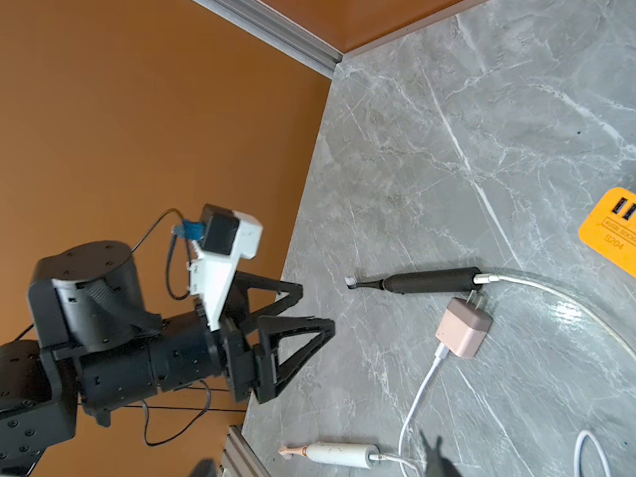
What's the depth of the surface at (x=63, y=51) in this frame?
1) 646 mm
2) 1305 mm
1

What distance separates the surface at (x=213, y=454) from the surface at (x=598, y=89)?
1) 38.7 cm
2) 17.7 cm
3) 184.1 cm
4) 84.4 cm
4

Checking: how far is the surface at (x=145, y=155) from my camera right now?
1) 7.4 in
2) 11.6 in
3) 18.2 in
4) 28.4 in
4

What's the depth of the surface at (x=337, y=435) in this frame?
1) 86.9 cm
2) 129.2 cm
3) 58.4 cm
3

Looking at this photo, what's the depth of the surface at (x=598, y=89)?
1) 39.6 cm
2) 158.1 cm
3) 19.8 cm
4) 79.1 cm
1

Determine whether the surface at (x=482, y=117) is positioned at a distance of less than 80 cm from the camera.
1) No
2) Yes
2

